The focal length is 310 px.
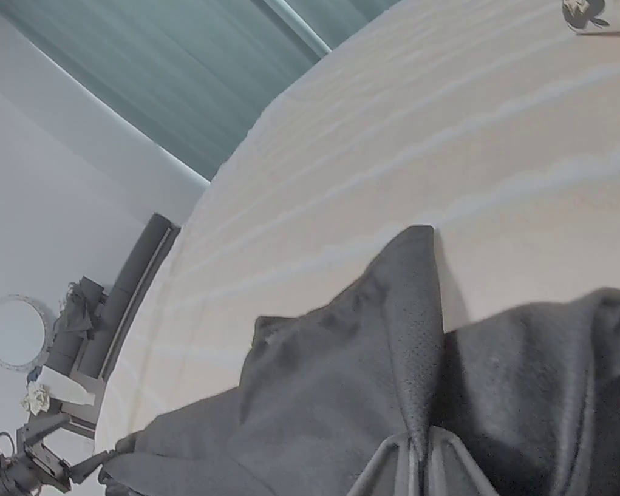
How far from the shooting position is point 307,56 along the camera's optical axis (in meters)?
1.522

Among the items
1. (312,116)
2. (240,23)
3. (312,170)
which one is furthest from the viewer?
(240,23)

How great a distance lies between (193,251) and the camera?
704mm

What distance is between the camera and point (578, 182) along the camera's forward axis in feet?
0.335

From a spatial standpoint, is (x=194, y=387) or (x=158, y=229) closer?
(x=194, y=387)

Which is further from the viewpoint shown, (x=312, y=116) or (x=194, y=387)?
(x=312, y=116)

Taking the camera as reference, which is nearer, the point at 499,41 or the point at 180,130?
the point at 499,41

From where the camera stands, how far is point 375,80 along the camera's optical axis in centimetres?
42.0

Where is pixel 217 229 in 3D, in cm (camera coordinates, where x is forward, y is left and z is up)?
(62.1, 17.7, 3.7)

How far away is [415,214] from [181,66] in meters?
2.100

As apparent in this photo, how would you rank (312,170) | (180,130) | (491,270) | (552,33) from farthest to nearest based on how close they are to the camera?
(180,130)
(312,170)
(552,33)
(491,270)

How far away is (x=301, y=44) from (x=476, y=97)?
157.6 centimetres

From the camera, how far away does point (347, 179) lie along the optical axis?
0.285 meters

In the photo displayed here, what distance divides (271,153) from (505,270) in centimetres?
58.6

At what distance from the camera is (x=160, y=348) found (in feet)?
1.732

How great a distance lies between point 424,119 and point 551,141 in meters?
0.129

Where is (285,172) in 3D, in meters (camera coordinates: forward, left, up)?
(0.462, 0.037, 0.107)

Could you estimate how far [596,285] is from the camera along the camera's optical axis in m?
0.078

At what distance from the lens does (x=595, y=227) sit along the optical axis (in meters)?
0.087

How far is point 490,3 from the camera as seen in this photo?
0.305m

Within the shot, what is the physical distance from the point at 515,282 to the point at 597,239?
0.037 meters

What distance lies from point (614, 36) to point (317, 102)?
53.8cm

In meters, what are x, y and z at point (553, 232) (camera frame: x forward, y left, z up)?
(0.102, -0.096, 0.008)
